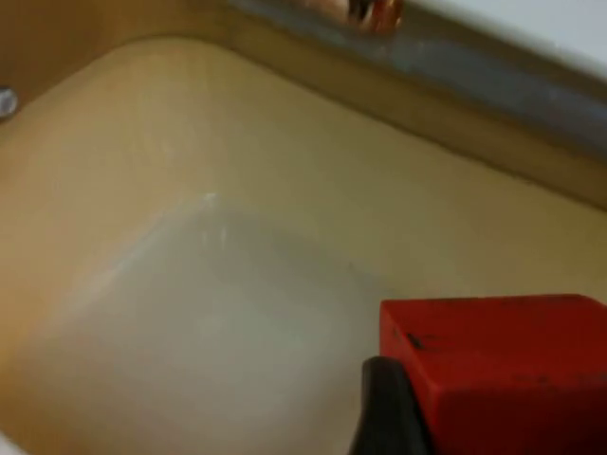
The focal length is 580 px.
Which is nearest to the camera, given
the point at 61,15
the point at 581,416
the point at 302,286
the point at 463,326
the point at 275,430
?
the point at 581,416

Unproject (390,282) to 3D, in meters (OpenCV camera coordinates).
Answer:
(0.058, 0.025, 0.381)

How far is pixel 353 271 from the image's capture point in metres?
0.390

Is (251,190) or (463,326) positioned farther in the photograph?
(251,190)

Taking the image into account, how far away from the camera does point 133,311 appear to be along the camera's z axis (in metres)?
0.363

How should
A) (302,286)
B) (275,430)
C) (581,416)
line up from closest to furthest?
(581,416), (275,430), (302,286)

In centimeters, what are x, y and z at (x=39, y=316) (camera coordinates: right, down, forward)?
(-15.8, 4.4, 35.0)

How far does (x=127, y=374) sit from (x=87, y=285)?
68 mm

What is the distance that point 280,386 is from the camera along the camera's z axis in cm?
33.9

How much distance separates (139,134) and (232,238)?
92 mm

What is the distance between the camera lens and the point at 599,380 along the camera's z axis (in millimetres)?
88

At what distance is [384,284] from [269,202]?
9.8 centimetres

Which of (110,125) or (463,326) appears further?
(110,125)

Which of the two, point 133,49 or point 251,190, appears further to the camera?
point 251,190

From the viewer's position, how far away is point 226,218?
0.411 m

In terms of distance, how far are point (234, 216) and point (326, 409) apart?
0.502 feet

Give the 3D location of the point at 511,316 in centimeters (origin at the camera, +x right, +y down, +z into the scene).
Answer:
(4.3, 1.5, 11.9)

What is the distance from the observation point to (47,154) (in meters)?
0.316

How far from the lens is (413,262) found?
0.366m

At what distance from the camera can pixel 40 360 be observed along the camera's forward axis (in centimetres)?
34.0

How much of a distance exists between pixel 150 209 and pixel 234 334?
0.364 ft

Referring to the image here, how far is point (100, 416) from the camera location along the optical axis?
324 mm

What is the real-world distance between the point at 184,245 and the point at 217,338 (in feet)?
0.246
